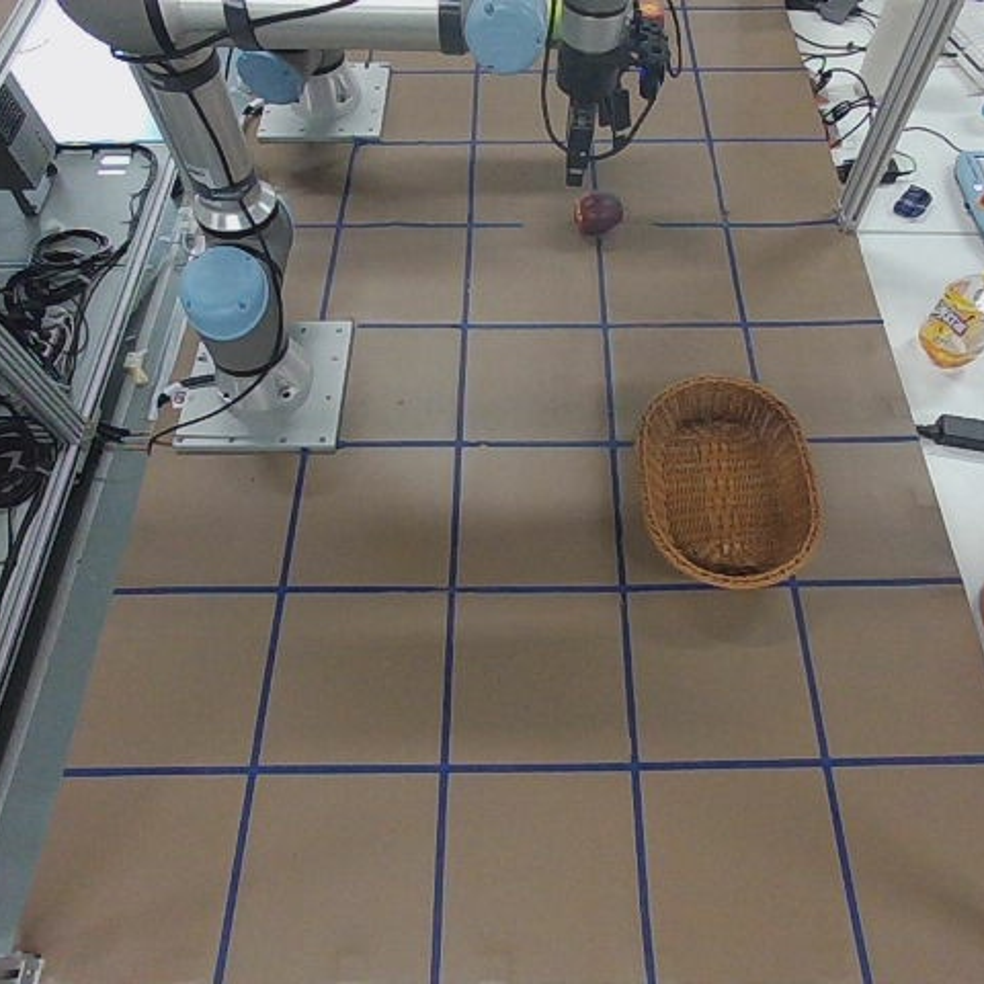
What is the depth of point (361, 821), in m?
0.920
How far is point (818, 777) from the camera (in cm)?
93.8
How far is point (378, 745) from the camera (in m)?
0.960
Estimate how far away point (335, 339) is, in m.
1.273
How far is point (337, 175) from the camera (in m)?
1.490
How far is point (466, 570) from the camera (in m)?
1.082
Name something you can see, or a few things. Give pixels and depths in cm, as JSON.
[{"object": "coiled black cable", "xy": [7, 466], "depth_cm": 199.7}, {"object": "aluminium frame post", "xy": [927, 46], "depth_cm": 110.7}, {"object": "brown wicker basket", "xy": [730, 480], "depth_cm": 112.2}, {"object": "yellow juice bottle", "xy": [960, 324], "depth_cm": 126.9}]
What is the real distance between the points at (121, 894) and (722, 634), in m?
0.798
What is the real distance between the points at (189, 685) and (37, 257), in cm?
190.0
